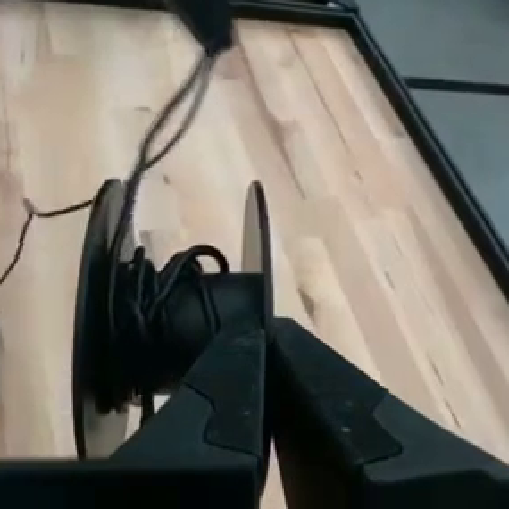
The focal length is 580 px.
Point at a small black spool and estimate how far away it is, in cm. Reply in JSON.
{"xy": [127, 368], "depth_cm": 12.3}
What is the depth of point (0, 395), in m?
0.389
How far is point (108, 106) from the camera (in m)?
0.580
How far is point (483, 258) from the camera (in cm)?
60.1
